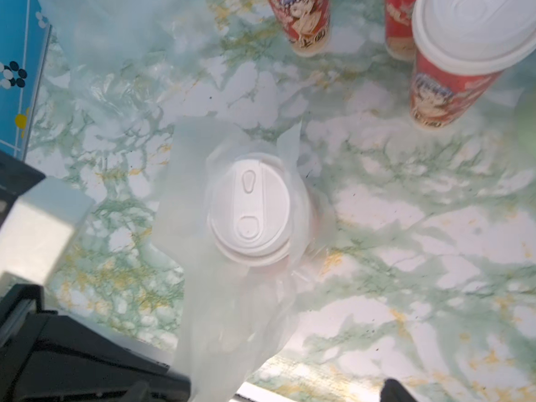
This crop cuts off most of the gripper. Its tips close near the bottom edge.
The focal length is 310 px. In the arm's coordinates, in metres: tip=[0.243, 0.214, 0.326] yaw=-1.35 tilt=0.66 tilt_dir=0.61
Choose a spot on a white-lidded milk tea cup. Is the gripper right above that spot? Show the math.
White-lidded milk tea cup: at (250, 212)
Where the gripper would land: (327, 301)
Gap right in the image: about -0.048 m
Gap up in the image: about 0.080 m
Image right, in the arm's axes = (cos(yaw), sin(yaw)) = (cos(-1.35), sin(-1.35)) = (0.219, -0.976)
Image up, in the arm's axes = (-sin(yaw), cos(yaw)) = (0.976, 0.219)
Move = gap right * image right + gap up * image up = -0.048 * (0.219, -0.976) + 0.080 * (0.976, 0.219) = (0.068, 0.064) m
New position = tip + move = (0.243, 0.214) + (0.068, 0.064) = (0.311, 0.278) m
Length of the move = sqrt(0.068^2 + 0.064^2) = 0.093 m
Lined up (within 0.02 m)? 0.093 >= 0.02, so no
